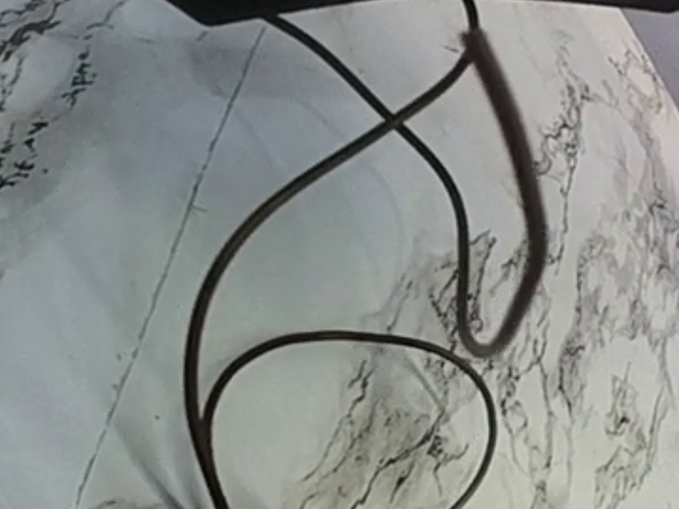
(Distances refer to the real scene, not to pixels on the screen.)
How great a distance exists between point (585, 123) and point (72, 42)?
0.722 ft

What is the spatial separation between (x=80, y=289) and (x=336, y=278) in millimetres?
56

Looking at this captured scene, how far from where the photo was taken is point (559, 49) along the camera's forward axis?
270mm

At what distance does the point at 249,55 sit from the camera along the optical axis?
138 mm

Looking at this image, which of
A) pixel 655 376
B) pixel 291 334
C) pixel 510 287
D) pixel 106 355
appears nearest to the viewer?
pixel 106 355

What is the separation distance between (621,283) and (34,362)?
0.22m

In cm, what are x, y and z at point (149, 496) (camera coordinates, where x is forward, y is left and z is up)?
(9.5, 3.0, -3.9)

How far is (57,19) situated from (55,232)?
4.4 cm

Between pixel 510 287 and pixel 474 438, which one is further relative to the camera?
pixel 510 287

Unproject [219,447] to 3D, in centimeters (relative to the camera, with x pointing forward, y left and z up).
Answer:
(10.6, 2.0, -3.4)

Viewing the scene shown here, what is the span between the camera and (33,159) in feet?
0.32

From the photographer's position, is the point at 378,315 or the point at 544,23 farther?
the point at 544,23

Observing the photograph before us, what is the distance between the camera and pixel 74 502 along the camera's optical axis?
0.283 feet

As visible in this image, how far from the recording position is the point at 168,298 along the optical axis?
0.354ft

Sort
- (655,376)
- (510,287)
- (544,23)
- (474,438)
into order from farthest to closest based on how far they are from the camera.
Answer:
(544,23) → (655,376) → (510,287) → (474,438)

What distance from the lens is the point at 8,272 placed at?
9.0cm

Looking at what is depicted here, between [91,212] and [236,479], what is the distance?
0.174 feet

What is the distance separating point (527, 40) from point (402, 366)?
0.17 meters

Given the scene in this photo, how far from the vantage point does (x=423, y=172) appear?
16.8 cm

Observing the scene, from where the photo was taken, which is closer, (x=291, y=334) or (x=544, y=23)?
(x=291, y=334)

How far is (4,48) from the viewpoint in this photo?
3.89 inches

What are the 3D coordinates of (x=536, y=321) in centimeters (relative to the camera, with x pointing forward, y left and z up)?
(18.4, -5.9, -2.0)

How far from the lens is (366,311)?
5.45 inches
